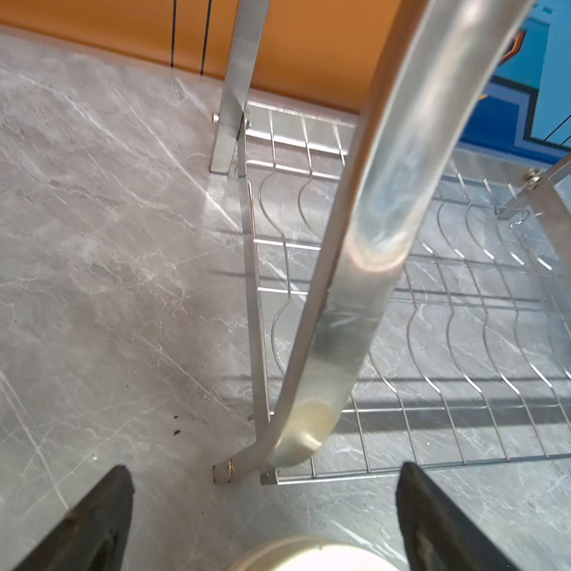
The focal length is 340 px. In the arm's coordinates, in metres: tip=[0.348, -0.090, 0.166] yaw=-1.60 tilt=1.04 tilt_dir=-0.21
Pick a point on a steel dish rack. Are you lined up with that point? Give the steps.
Steel dish rack: at (450, 342)
Where the gripper would land if it went straight down: (197, 499)
Gap right in the picture ≈ 0.229 m
Gap up in the picture ≈ 0.124 m
Picture right, in the arm's axes = (cos(yaw), sin(yaw)) = (cos(-1.60), sin(-1.60)) = (-0.029, -1.000)
Picture up, in the arm's axes = (-sin(yaw), cos(yaw)) = (1.000, -0.029)
Move = gap right × picture right + gap up × picture up = 0.229 × (-0.029, -1.000) + 0.124 × (1.000, -0.029) = (0.117, -0.233) m
Target = tip + move = (0.348, -0.090) + (0.117, -0.233) = (0.465, -0.323) m
Length of the move = √(0.117² + (-0.233)²) = 0.261 m
Lined up (within 0.02 m)? 0.261 ≥ 0.02, so no
